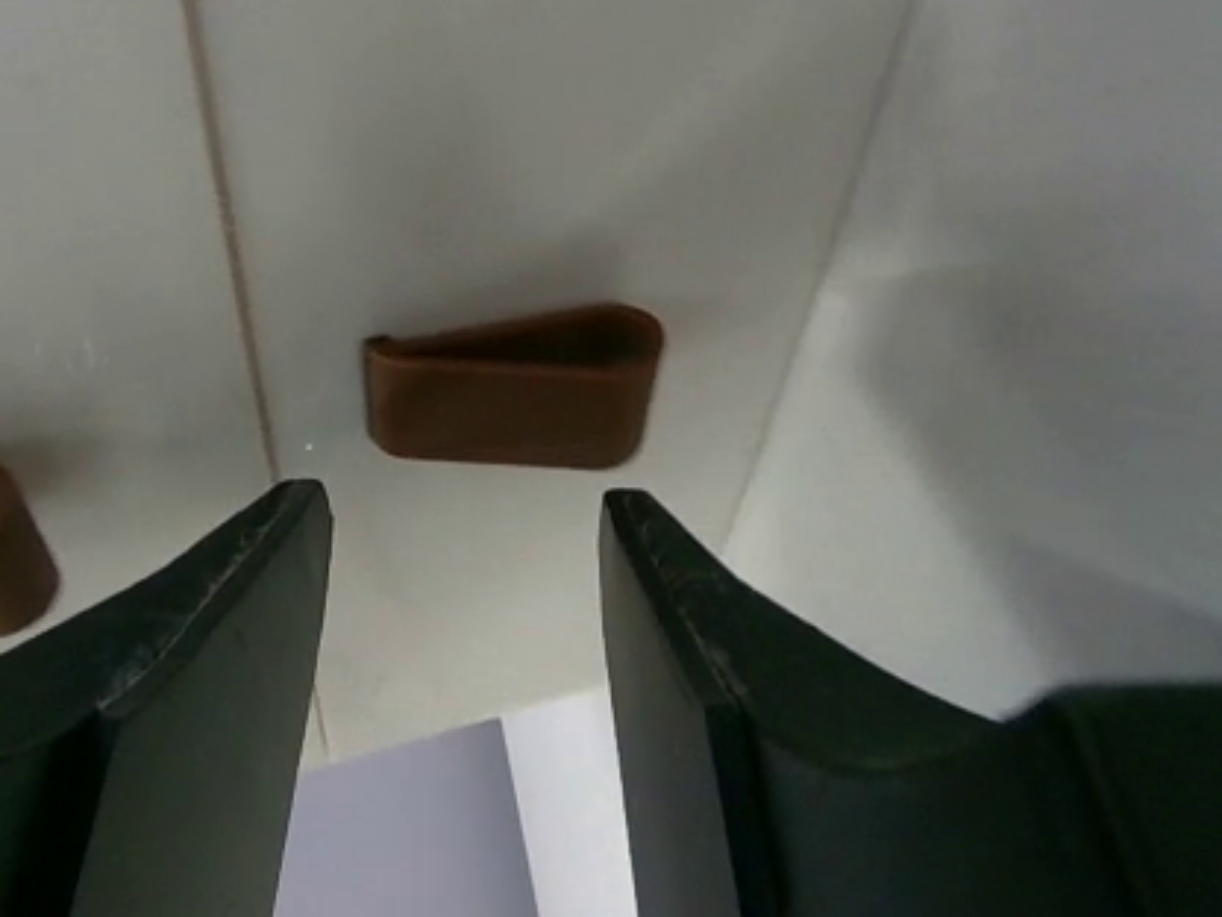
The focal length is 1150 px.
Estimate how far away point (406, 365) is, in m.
0.133
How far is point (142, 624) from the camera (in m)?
0.094
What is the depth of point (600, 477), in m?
0.171
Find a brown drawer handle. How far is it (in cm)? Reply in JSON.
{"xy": [547, 392], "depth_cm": 13.9}
